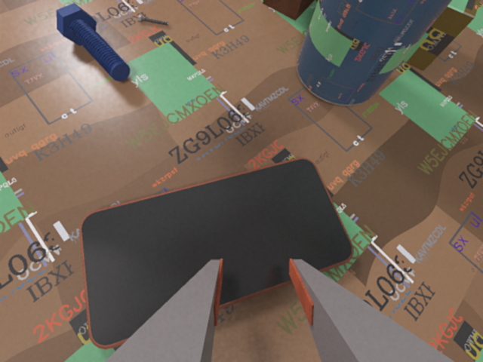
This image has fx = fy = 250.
point [446, 343] observed depth: 14.9 cm
wrist cam up-down from the gripper axis to point [315, 55]: up 12.9 cm
the bolt near [82, 31] left-right relation to gripper: left
